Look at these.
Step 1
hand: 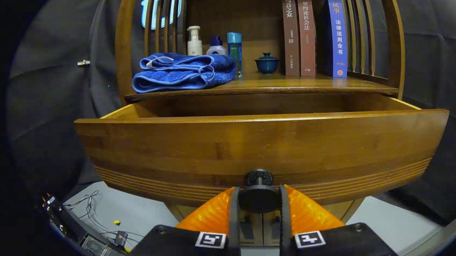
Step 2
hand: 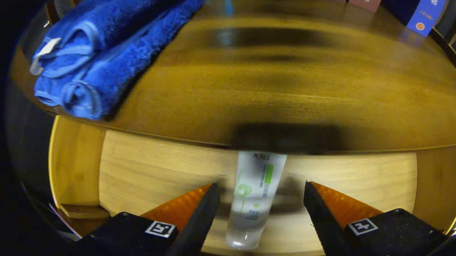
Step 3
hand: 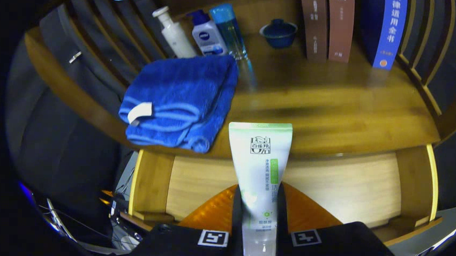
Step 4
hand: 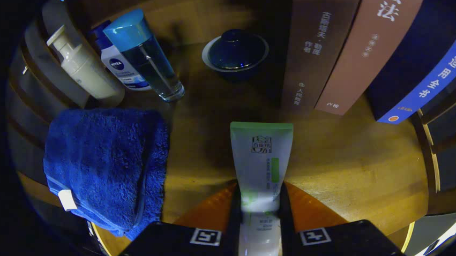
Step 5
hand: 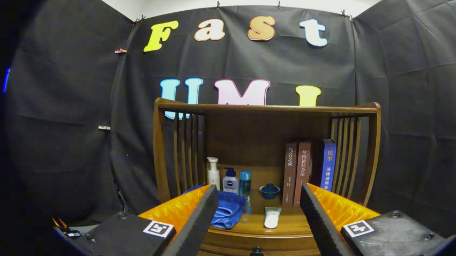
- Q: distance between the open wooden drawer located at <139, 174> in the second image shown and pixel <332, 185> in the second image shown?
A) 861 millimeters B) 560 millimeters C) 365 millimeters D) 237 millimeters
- D)
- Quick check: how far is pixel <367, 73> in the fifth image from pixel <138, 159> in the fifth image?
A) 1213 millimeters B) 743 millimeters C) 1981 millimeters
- C)
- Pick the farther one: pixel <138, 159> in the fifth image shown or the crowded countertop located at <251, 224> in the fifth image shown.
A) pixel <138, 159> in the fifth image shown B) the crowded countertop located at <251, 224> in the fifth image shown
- A)
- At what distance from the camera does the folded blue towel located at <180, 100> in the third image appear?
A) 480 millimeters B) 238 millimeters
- B)
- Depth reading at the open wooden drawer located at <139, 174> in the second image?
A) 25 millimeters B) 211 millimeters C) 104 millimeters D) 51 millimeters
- B)
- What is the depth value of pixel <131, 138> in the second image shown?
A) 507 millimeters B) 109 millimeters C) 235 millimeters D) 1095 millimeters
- C)
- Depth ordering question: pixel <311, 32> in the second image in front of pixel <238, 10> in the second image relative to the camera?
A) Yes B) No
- A)
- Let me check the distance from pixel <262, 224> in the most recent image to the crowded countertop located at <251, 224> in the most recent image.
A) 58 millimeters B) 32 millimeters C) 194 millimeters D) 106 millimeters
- B)
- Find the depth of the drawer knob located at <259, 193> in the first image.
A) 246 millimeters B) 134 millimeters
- B)
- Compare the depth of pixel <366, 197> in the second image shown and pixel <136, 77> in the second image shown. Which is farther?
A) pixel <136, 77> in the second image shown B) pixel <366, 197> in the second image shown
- B)
